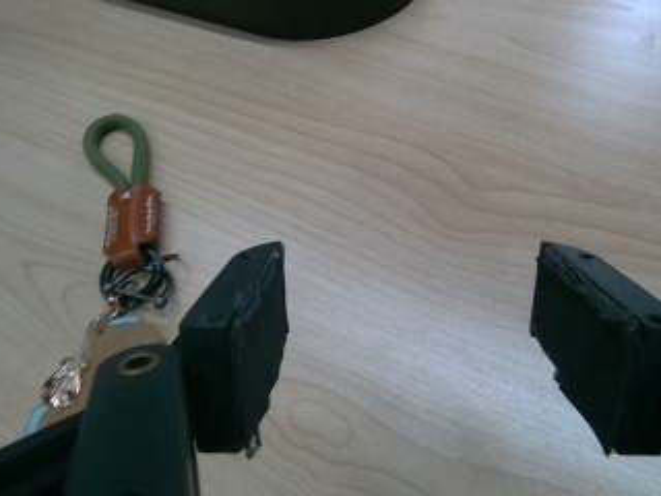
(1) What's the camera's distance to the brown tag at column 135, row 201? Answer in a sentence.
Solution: I'd estimate 20.6 centimetres.
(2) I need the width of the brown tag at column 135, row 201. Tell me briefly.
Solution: Somewhere near 2.5 centimetres.
